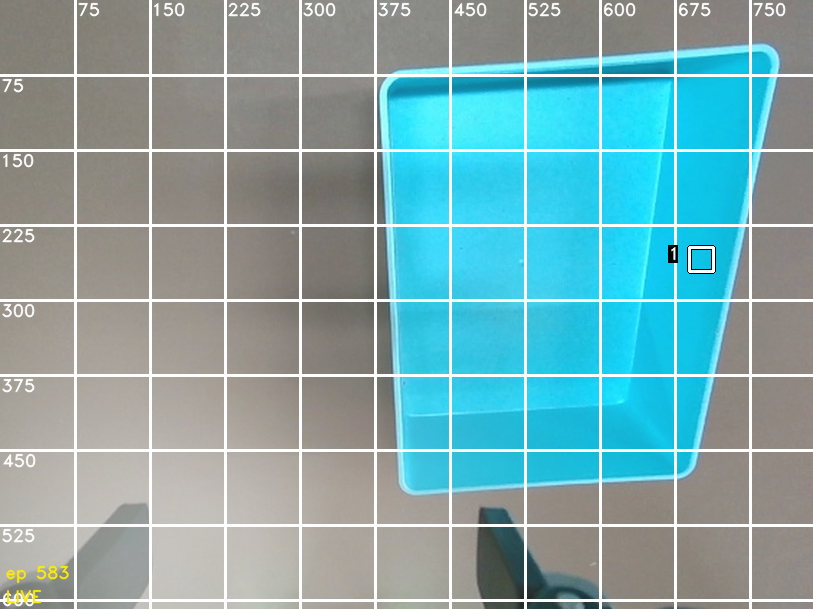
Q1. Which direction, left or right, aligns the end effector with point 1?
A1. Right.

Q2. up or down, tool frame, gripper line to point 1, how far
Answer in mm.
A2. 75 millimeters up.

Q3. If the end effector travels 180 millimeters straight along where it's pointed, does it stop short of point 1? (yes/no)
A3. Yes.

